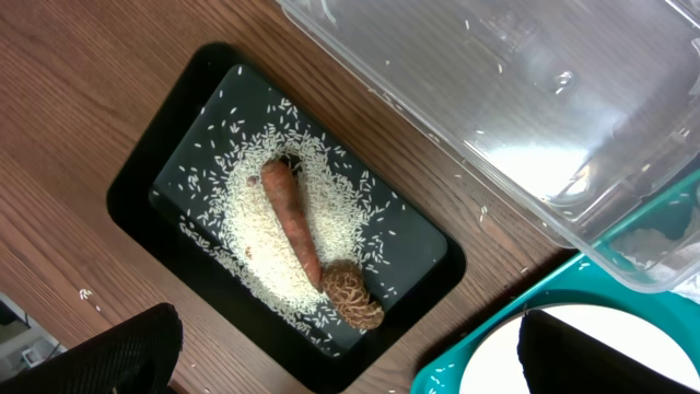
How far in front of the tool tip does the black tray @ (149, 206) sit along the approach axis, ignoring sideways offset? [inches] about 9.1 in
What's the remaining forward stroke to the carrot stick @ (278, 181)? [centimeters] about 19.9 cm
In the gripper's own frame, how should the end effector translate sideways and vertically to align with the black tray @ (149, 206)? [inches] left by 7.7 in, down by 3.3 in
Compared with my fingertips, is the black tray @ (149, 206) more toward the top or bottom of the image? top
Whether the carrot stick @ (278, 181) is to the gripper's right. no
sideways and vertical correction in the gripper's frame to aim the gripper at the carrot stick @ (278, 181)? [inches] left by 2.3 in, down by 1.7 in
